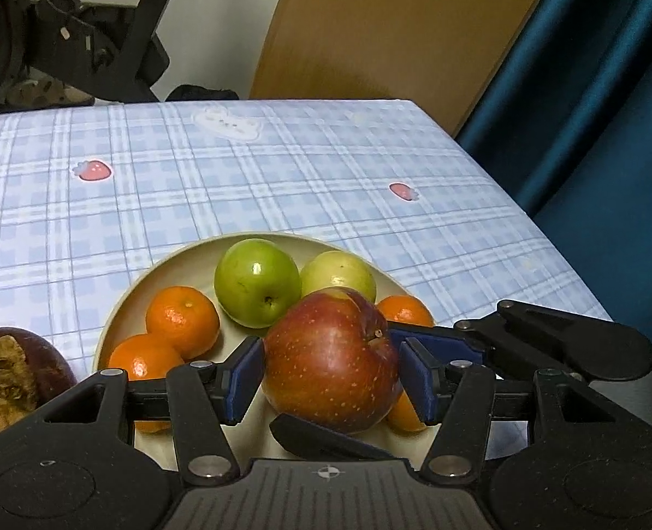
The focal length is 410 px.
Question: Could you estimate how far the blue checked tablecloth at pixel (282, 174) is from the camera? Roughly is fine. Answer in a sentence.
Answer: It's about 328 mm away.

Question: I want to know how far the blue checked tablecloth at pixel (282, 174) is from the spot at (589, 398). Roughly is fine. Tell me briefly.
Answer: Approximately 289 mm.

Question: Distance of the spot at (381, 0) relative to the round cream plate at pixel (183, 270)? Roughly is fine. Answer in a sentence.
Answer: It's about 437 mm.

